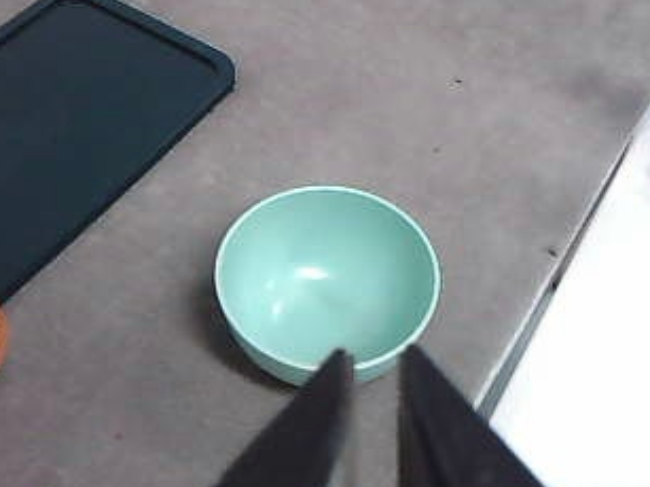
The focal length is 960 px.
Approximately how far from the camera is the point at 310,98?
674 millimetres

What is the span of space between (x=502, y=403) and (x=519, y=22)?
0.336m

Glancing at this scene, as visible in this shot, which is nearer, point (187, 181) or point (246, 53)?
point (187, 181)

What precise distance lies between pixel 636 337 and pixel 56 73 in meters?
0.418

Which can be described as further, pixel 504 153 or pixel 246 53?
pixel 246 53

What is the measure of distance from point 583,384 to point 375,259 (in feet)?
0.452

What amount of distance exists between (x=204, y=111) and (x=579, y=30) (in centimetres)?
30.8

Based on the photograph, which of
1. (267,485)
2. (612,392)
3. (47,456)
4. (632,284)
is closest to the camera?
(267,485)

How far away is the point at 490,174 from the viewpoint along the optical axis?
2.107 ft

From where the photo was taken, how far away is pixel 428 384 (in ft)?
0.364

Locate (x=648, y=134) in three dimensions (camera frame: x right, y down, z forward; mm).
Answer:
(232, -78, 675)

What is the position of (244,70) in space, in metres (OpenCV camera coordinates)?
(-0.058, -0.124, 0.685)

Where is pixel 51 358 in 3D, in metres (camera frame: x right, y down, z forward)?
(-0.146, 0.061, 0.536)

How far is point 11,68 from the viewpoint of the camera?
66.3 cm

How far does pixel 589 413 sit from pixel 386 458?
120 millimetres

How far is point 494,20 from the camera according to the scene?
74.3 centimetres

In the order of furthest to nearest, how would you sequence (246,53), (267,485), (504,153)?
(246,53), (504,153), (267,485)

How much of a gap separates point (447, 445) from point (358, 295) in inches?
18.25

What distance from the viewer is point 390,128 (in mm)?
662

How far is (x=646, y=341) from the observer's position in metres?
0.571

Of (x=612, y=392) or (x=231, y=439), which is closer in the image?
(x=231, y=439)

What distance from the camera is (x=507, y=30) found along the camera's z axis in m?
0.735

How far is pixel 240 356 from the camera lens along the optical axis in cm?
54.6
